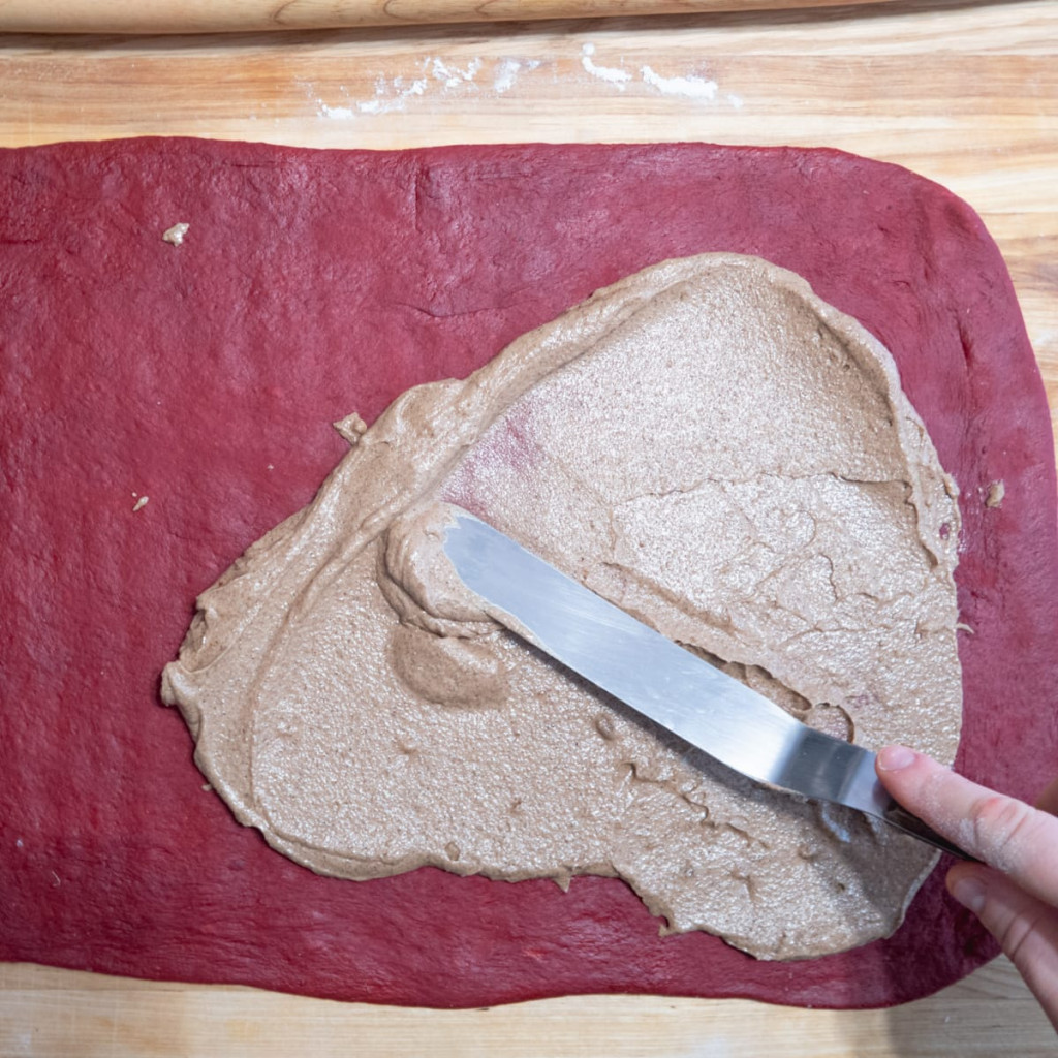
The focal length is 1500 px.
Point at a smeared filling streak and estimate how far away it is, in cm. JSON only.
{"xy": [658, 522], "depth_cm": 42.1}
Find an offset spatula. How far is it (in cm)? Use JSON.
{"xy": [668, 677], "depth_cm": 40.5}
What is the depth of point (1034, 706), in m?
0.437
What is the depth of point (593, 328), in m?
0.420
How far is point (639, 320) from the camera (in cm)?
42.6
